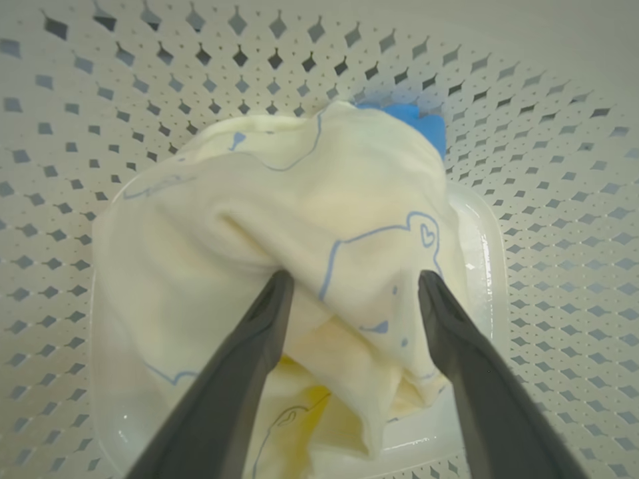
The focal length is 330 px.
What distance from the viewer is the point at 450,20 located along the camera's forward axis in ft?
0.366

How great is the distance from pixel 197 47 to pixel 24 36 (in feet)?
0.174

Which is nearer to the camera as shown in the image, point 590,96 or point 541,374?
point 590,96

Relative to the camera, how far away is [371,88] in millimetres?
147

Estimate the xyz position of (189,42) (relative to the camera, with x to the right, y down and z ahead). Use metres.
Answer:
(-0.048, -0.073, 0.126)

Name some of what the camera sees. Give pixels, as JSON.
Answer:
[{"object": "clothes", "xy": [251, 219]}]

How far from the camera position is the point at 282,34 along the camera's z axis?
0.408ft

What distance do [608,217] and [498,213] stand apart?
5.9cm

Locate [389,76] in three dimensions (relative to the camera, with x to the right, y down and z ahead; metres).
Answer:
(0.030, -0.071, 0.140)

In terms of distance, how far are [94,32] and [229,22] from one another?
0.045m

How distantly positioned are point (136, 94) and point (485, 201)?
0.185 meters

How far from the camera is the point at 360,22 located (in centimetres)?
11.7

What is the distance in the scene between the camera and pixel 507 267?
18.3cm

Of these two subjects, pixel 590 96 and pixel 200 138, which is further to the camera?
pixel 200 138

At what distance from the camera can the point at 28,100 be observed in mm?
128

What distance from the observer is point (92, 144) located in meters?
0.152

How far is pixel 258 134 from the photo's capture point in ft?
0.513
